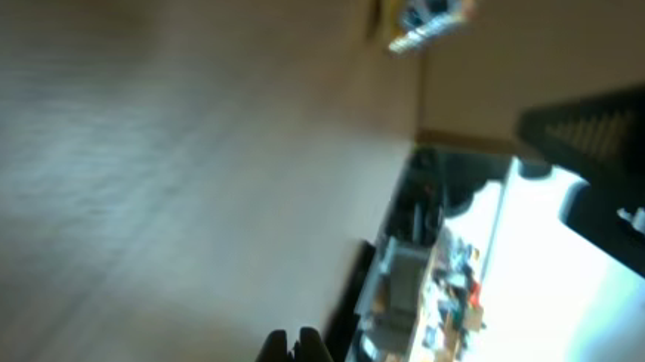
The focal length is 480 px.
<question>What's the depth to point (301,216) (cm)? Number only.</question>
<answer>35.1</answer>
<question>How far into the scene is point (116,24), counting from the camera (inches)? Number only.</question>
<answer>6.1</answer>
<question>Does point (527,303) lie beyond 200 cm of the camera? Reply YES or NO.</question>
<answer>YES</answer>
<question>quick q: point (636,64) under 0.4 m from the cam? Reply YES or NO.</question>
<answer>NO</answer>
